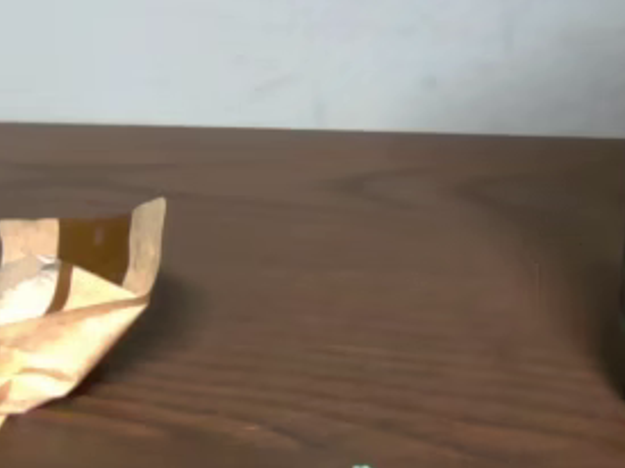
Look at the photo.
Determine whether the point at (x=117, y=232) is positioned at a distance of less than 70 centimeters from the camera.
Yes

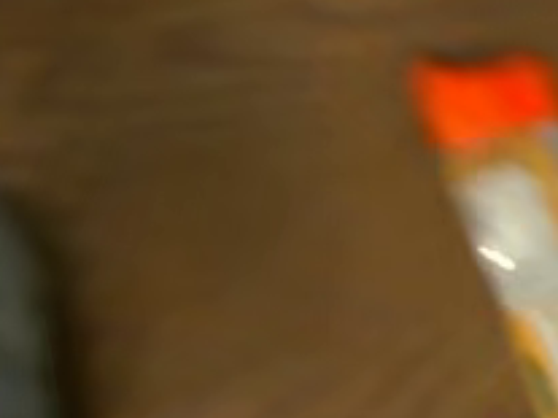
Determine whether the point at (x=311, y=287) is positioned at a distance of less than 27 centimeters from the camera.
No

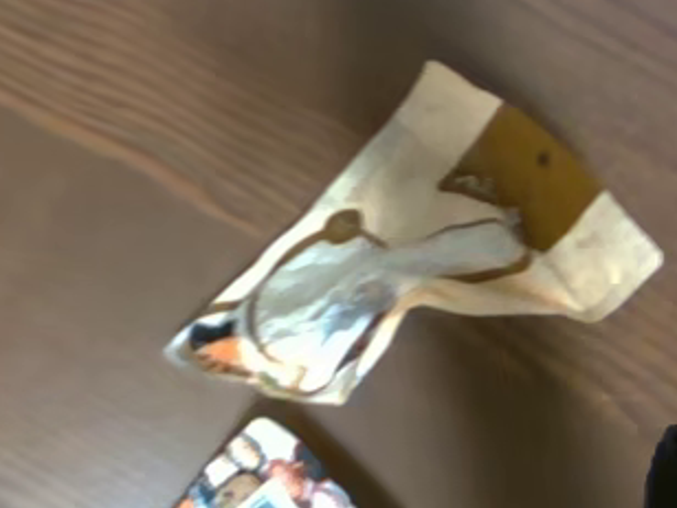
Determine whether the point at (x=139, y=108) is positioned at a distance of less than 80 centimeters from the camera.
Yes

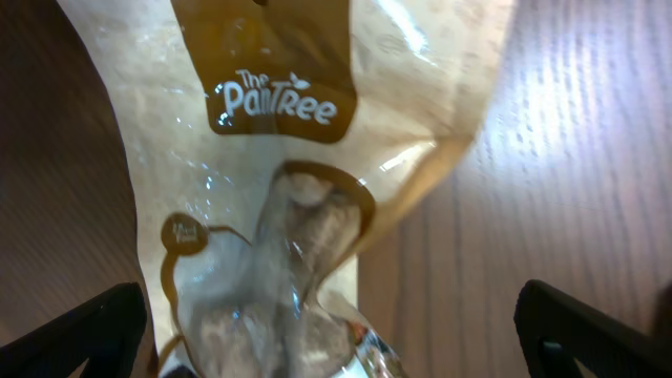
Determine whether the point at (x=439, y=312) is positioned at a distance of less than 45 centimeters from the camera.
Yes

